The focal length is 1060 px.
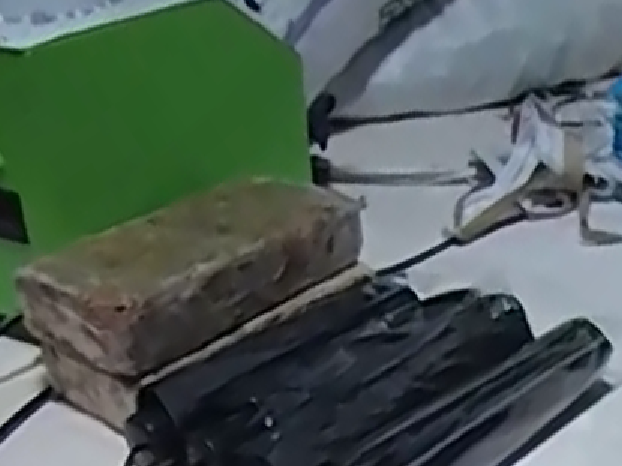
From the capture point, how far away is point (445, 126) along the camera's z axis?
1.301 metres

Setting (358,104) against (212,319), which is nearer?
(212,319)

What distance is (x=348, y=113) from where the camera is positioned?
4.208 feet

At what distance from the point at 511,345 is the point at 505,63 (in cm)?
72.2

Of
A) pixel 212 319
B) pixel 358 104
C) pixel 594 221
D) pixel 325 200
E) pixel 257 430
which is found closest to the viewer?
pixel 257 430

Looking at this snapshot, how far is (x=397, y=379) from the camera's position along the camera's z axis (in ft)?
2.126

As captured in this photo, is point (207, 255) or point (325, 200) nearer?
point (207, 255)

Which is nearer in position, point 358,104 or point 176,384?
point 176,384

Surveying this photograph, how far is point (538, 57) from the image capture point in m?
1.352

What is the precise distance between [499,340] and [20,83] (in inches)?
13.84

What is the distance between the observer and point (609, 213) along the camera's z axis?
0.966 metres

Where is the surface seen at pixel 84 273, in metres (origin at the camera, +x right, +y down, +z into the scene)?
(-0.138, 0.026, 0.665)

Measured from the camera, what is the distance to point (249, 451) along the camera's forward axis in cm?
58.6

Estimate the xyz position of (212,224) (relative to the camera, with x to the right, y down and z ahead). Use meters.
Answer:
(-0.067, -0.005, 0.741)

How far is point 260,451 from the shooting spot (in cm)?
59.0

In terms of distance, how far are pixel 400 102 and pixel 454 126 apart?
7.2 centimetres

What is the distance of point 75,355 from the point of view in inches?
27.80

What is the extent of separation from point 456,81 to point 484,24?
7.8 cm

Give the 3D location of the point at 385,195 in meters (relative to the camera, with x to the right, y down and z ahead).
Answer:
(0.074, -0.036, 1.043)

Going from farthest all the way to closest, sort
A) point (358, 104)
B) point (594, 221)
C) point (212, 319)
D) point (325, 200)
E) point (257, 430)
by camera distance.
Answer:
point (358, 104), point (594, 221), point (325, 200), point (212, 319), point (257, 430)

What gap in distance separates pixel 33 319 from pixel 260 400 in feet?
0.607

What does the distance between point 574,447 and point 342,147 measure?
2.156 ft

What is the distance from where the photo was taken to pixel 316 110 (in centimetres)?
107.8
